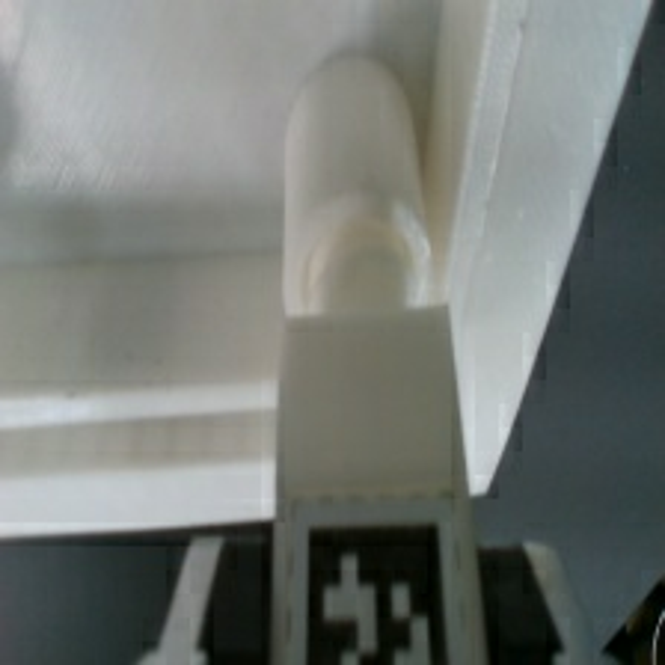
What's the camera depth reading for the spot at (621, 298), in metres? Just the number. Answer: 0.156
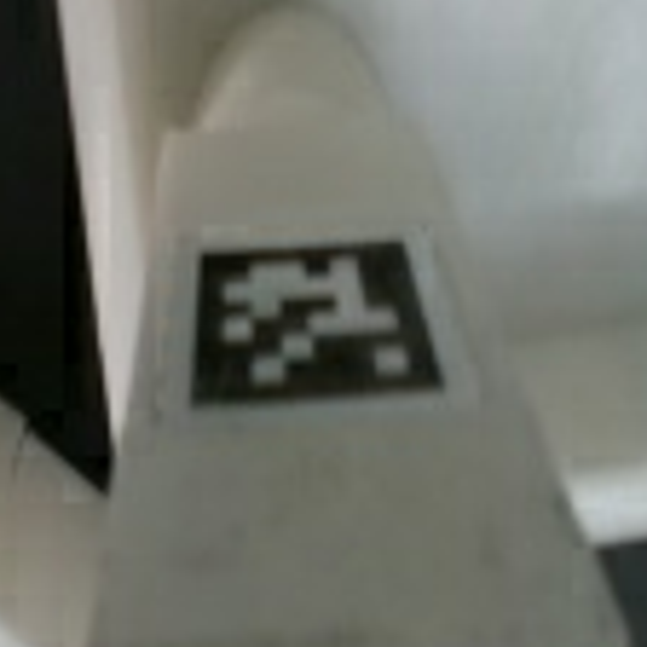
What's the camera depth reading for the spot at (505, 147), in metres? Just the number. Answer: 0.145
